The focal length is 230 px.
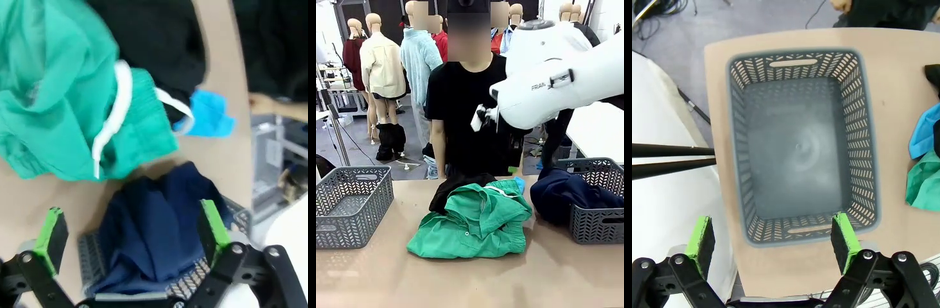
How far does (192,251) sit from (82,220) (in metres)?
0.192

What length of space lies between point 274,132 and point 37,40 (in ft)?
6.004

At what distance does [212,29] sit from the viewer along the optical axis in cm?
37.8

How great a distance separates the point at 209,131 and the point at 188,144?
45mm

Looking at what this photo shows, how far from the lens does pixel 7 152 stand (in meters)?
0.268

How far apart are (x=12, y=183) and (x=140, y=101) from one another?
0.790ft

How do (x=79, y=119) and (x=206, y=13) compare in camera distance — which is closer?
(x=79, y=119)

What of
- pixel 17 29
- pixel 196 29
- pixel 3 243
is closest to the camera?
pixel 17 29

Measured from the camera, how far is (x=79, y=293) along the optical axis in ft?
1.368

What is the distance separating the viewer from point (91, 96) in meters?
0.206

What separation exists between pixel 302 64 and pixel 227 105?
0.204 metres

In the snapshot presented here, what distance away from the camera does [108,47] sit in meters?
0.190

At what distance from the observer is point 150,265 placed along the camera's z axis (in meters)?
0.264

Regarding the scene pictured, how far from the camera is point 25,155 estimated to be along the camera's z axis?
27.4cm

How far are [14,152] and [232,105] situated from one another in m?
0.383

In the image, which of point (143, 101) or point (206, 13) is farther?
point (206, 13)

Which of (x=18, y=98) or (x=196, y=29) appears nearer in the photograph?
(x=18, y=98)

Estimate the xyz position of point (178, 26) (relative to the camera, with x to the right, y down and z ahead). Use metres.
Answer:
(0.028, -0.136, 0.223)

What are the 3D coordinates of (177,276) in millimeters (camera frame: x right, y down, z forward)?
(35, 169, 292)

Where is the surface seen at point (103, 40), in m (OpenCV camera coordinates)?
(-0.043, -0.100, 0.186)

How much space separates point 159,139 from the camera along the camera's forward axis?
0.259m

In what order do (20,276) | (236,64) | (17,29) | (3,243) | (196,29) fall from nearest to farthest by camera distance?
(20,276), (17,29), (196,29), (3,243), (236,64)

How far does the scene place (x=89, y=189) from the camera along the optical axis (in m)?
0.364
